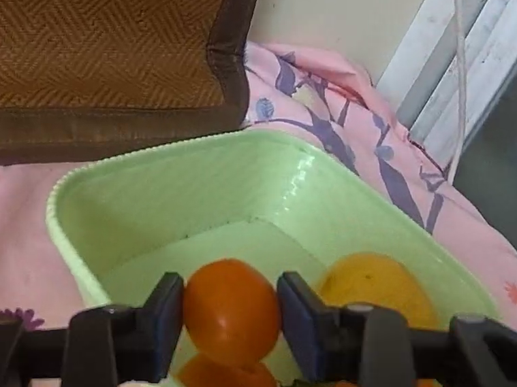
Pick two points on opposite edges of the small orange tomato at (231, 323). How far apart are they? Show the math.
Actual size ≈ 3.2 cm
Edges: (231, 258), (231, 364)
Size in pixels = 364 - 258 = 106 px
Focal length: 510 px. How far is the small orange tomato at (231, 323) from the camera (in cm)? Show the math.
Distance = focal length * actual size / size in pixels = 510 * 3.2 / 106 = 15.4 cm
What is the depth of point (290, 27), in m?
0.47
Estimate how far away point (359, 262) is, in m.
0.21
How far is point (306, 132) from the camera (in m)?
0.40
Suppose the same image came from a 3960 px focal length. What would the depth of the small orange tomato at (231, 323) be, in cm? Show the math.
Distance = focal length * actual size / size in pixels = 3960 * 3.2 / 106 = 119.5 cm
